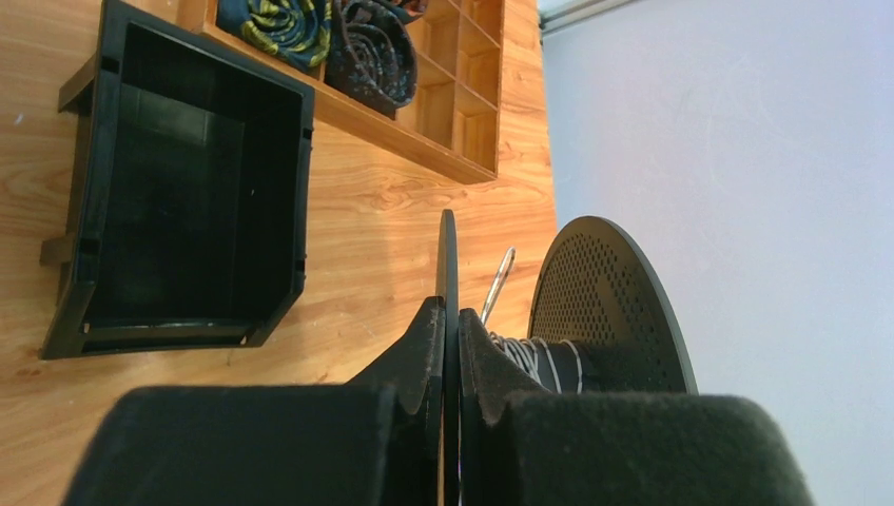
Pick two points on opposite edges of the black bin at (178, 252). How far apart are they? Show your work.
True span ~ 18.4 cm
Opposite edges: (168, 348), (184, 32)
Span in pixels = sqrt((184 - 168)**2 + (348 - 32)**2) = 316 px
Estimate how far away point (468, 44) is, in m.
0.565
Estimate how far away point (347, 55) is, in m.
0.339
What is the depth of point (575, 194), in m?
0.845
